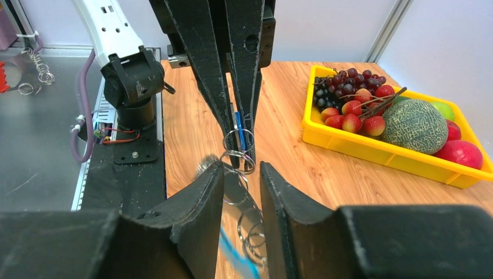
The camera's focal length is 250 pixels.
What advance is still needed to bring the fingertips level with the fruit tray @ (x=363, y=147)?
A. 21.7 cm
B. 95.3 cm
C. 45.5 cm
A.
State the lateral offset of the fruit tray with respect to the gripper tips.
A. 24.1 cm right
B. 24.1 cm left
A.
